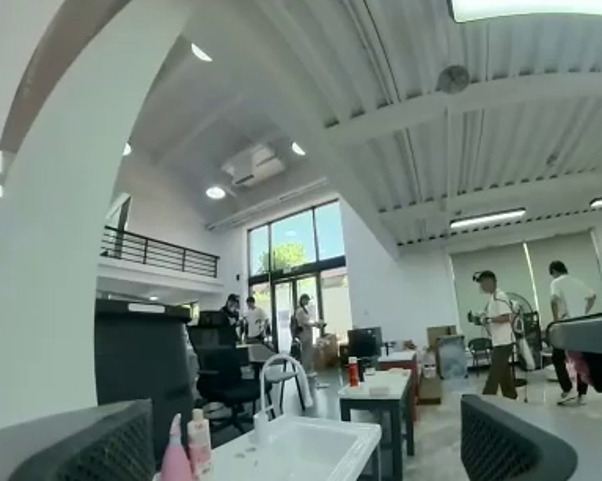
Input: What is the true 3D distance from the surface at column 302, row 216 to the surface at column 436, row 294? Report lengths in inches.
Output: It's about 163.7 in.
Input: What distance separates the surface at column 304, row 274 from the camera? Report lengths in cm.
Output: Maybe 630.1 cm.
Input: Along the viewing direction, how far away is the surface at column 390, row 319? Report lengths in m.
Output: The camera is 4.690 m from the surface at column 390, row 319.
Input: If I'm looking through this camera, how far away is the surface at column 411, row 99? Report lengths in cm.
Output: 169.5 cm or so.
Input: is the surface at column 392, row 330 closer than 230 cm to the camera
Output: no
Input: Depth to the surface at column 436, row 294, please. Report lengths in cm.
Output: That's 446.2 cm.
